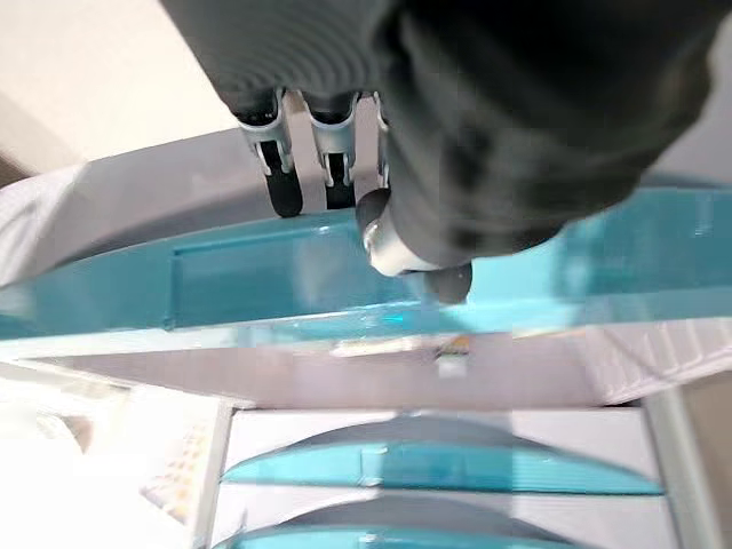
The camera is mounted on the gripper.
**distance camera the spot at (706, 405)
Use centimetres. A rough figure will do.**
31

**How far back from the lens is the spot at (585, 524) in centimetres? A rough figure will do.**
30

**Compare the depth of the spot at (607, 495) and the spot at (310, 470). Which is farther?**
spot at (310, 470)

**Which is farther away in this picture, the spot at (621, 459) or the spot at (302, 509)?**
spot at (302, 509)

